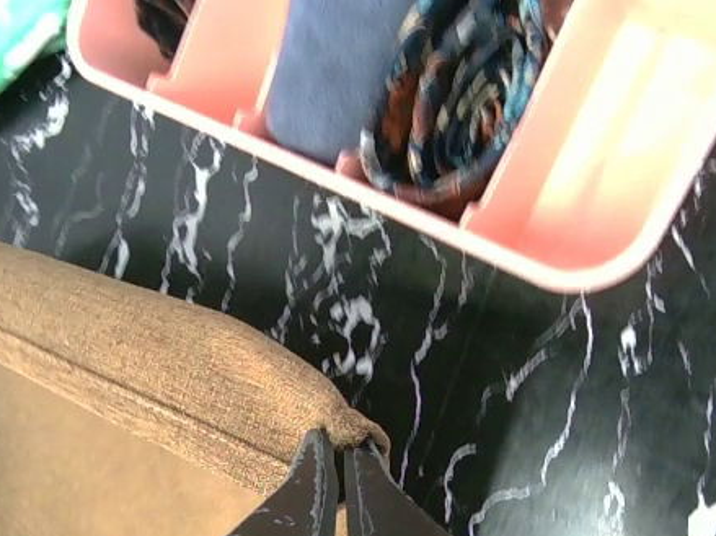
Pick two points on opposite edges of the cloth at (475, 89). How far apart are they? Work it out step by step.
Actual size ≈ 5.4 cm
Edges: (397, 59), (525, 108)
Apparent size = √((525 - 397)² + (108 - 59)²) = 137 px
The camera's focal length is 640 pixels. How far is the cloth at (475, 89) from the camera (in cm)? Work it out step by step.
Depth = focal length × actual size / apparent size = 640 × 5.4 / 137 = 25.2 cm
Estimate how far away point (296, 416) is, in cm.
15.0
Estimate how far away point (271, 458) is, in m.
0.152
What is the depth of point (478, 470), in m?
0.315
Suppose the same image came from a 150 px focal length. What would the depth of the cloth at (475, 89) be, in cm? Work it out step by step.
Depth = focal length × actual size / apparent size = 150 × 5.4 / 137 = 5.9 cm
